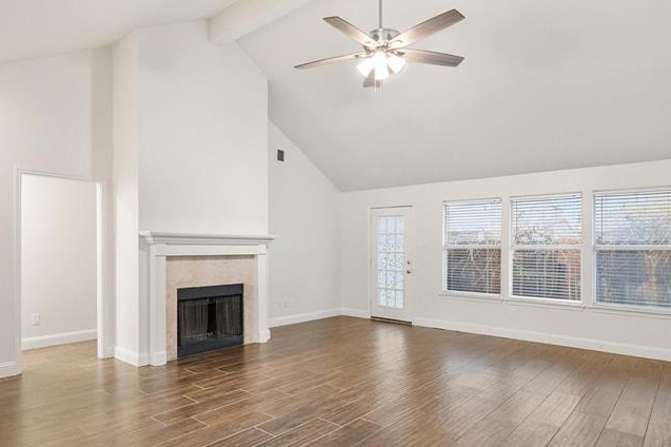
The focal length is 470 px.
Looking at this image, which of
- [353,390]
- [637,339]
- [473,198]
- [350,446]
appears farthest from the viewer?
[473,198]

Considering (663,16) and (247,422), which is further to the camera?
(663,16)

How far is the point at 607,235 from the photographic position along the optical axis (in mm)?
6220

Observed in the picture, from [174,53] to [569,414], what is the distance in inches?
206

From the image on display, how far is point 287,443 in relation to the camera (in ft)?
9.68

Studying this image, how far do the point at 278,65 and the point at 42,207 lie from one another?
3.58m

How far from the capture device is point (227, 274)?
5.69 m

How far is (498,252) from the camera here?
23.0 ft

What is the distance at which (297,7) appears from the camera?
4.80 meters

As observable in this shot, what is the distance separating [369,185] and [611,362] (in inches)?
168

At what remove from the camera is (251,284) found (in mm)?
5990

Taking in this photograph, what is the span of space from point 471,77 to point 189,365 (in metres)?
4.42

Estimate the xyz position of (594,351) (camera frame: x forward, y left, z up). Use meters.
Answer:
(6.02, -3.12, -1.58)

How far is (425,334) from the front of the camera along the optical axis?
22.3 ft

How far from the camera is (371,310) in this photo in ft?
26.8

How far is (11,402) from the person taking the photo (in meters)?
3.51

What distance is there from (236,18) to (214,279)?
118 inches

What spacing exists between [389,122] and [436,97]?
0.87 m

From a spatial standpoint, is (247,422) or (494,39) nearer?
(247,422)

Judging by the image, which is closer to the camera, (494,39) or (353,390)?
(353,390)

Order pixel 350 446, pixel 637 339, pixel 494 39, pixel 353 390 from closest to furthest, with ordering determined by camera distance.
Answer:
pixel 350 446, pixel 353 390, pixel 494 39, pixel 637 339

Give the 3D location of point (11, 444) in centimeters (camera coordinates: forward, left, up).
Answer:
(276, 213, -145)

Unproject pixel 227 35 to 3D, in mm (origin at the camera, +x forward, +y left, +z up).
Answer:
(5424, 1281, 2167)
